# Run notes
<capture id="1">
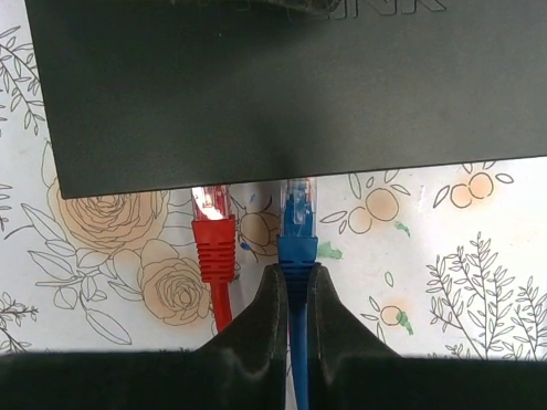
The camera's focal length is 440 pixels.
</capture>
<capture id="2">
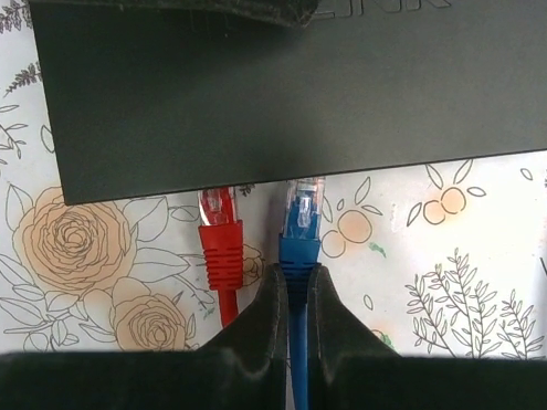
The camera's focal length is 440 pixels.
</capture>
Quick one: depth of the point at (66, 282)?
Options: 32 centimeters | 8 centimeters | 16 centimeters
16 centimeters
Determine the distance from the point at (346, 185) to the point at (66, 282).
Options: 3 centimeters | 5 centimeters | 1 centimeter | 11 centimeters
11 centimeters
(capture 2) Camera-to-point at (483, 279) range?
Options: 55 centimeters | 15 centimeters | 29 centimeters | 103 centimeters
15 centimeters
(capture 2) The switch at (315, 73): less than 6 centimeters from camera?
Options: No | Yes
No
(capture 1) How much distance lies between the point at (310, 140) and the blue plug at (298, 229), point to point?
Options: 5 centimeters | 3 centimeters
3 centimeters
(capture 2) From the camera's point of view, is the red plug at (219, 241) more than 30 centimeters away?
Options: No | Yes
No
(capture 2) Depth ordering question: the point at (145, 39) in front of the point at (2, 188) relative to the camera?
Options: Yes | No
Yes
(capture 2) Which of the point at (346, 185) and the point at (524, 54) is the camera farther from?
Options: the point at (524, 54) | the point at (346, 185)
the point at (346, 185)
